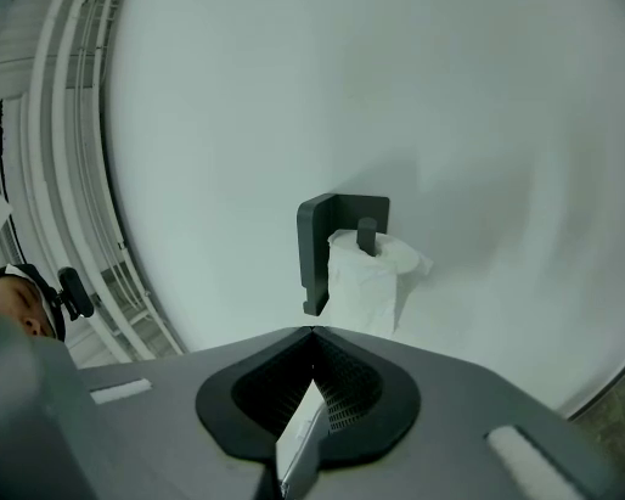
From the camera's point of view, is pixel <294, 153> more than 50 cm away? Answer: Nope.
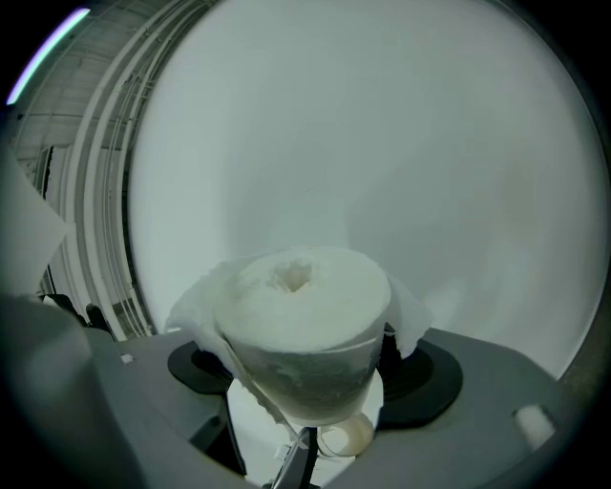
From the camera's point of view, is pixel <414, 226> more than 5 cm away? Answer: Yep.
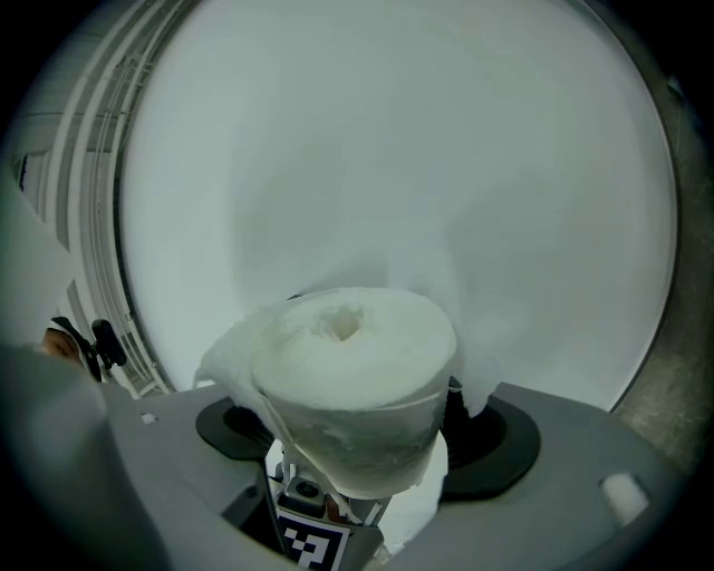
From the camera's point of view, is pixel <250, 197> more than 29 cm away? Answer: Nope.
